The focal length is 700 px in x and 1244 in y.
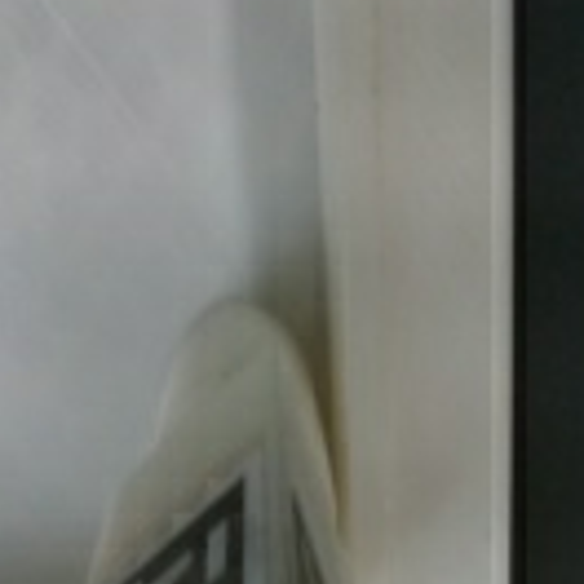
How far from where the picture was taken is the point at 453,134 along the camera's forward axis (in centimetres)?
10.8

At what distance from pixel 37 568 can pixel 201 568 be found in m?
0.079

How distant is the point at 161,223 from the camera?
0.441ft

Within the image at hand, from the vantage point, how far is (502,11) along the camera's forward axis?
0.106 meters

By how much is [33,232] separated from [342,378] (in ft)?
0.204

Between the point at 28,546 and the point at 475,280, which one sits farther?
the point at 28,546

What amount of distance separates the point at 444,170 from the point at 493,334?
0.056 ft

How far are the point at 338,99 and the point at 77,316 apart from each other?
0.195 feet

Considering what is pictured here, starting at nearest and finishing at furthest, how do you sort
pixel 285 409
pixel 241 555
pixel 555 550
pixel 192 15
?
pixel 241 555, pixel 285 409, pixel 192 15, pixel 555 550

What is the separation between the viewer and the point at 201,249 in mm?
136

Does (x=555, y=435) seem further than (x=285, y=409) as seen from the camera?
Yes

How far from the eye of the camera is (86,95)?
130mm

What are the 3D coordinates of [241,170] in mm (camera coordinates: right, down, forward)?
(-10, -13, 134)

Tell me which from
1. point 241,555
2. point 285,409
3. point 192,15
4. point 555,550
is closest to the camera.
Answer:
point 241,555

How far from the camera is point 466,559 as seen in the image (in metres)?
0.119

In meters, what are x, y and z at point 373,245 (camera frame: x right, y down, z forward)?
(0.013, -0.004, 0.112)

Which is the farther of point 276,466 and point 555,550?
point 555,550

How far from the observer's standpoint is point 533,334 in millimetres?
144

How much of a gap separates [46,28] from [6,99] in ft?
0.035

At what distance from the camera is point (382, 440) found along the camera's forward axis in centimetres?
11.6

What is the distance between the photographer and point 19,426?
0.453ft

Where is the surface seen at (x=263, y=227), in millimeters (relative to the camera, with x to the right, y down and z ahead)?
(-6, -7, 136)
